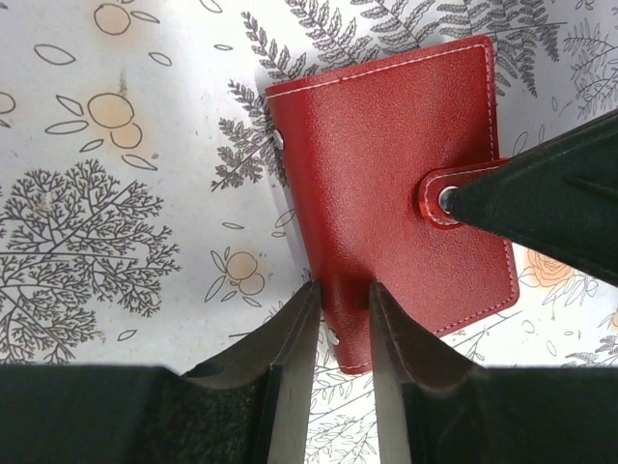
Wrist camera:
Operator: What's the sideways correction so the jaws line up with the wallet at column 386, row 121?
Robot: 0.5 inches right
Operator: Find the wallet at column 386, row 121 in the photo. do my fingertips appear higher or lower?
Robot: lower
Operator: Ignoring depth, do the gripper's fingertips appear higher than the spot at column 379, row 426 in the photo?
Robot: yes
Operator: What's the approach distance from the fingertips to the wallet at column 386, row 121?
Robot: about 1.3 inches
